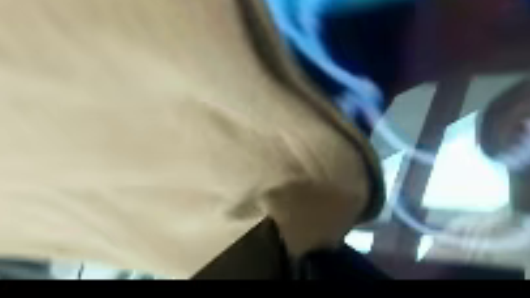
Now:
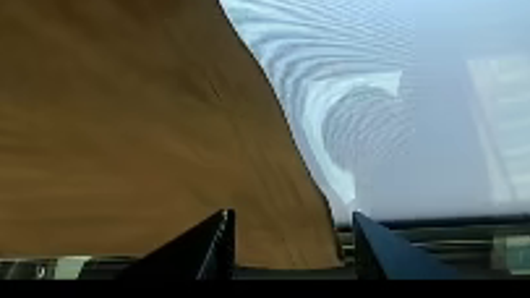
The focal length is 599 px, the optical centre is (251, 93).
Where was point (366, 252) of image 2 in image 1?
on the gripper
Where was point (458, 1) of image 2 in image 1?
out of view
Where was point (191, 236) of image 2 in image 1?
on the gripper
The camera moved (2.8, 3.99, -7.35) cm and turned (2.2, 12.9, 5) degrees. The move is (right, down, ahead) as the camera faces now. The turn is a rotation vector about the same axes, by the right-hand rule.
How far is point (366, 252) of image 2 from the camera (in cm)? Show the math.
Match in image 1: it moves with the camera, so can't triangulate
Estimated depth ≈ 17.4 cm
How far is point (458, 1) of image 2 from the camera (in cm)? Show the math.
Match in image 1: out of view, so can't triangulate
Estimated depth ≈ 22.9 cm
